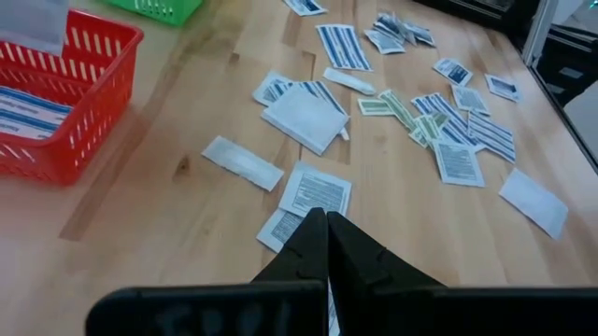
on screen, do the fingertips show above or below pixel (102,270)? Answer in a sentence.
In the picture, the fingertips are above pixel (102,270).
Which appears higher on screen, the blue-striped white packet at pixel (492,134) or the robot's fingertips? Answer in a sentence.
In the camera image, the blue-striped white packet at pixel (492,134) appears higher than the robot's fingertips.
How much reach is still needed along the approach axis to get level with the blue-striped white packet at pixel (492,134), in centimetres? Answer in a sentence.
In the gripper's forward direction, the gap from the tips to the blue-striped white packet at pixel (492,134) measures 24.4 cm.
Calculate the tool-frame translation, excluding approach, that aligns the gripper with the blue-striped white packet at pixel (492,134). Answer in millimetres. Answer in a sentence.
The sideways and vertical offset from the gripper's axis to the blue-striped white packet at pixel (492,134) is 210 mm right and 25 mm down.
